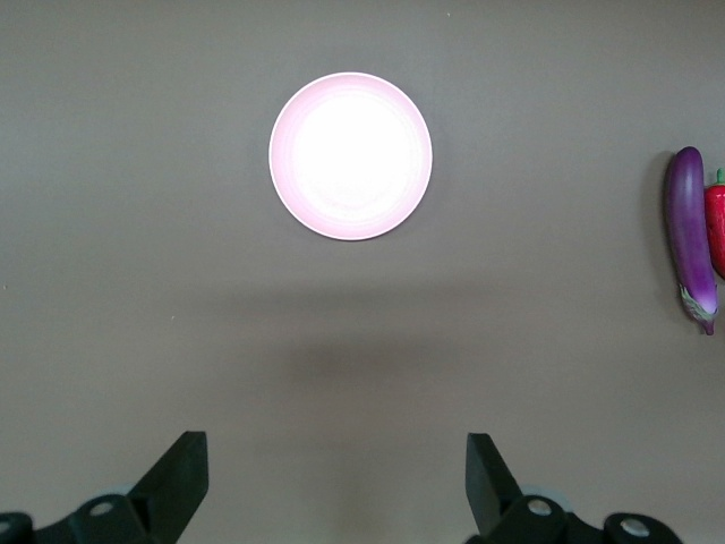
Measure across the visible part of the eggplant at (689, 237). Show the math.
True span: about 22.8 cm
Opposite edges: (680, 151), (699, 323)
Span in the image = sqrt((699 - 680)^2 + (323 - 151)^2) = 173 px
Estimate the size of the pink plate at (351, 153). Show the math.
True span: about 19.8 cm
Opposite edges: (351, 73), (351, 239)
Span in the image = 239 - 73 = 166 px
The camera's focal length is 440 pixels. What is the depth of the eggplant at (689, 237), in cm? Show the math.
Depth = focal length * true span / span in the image = 440 * 22.8 / 173 = 58.0 cm
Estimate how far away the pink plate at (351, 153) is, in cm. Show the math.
Depth = focal length * true span / span in the image = 440 * 19.8 / 166 = 52.5 cm
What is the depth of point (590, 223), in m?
0.571
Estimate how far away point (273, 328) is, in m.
0.590
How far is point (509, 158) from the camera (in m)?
0.555
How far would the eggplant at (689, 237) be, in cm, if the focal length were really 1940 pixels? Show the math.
Depth = focal length * true span / span in the image = 1940 * 22.8 / 173 = 255.7 cm
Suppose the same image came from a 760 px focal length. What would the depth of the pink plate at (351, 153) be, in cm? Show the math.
Depth = focal length * true span / span in the image = 760 * 19.8 / 166 = 90.7 cm
